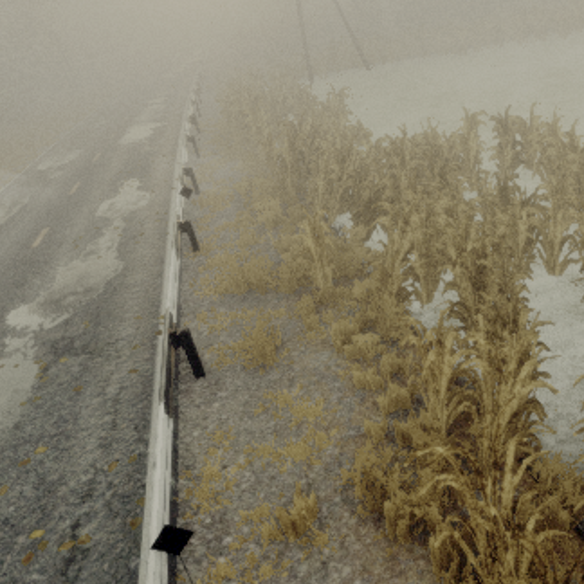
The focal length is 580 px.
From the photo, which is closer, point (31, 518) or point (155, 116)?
point (31, 518)

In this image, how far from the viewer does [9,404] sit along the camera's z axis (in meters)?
9.42

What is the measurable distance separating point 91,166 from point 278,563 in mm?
21333

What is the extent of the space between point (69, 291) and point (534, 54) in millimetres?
26461

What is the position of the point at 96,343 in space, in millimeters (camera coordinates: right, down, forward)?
(-3273, 802, 10542)

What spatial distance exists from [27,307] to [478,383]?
943 cm

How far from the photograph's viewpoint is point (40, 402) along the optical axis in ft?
30.4

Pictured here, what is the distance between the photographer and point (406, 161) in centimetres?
1270

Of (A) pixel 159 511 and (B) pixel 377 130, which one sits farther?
(B) pixel 377 130

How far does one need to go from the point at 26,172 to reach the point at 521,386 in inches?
1027

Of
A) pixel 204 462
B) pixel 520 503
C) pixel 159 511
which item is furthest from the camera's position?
pixel 204 462

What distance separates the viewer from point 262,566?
19.4ft

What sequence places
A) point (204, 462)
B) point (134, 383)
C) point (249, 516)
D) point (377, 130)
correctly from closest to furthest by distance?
point (249, 516)
point (204, 462)
point (134, 383)
point (377, 130)

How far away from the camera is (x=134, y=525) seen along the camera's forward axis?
6.73 m

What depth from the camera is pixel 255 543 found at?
6288 millimetres

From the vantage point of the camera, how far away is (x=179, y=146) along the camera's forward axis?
24.5 meters

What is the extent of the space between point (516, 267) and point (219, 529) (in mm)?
6127

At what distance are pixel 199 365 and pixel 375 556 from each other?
4.13 m

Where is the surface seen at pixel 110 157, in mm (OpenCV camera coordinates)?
(-7530, -5829, 25040)

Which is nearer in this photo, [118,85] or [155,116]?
[155,116]

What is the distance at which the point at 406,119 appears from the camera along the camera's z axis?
23.0 m

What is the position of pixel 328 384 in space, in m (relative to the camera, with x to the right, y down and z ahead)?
(0.56, 1.24, 8.18)
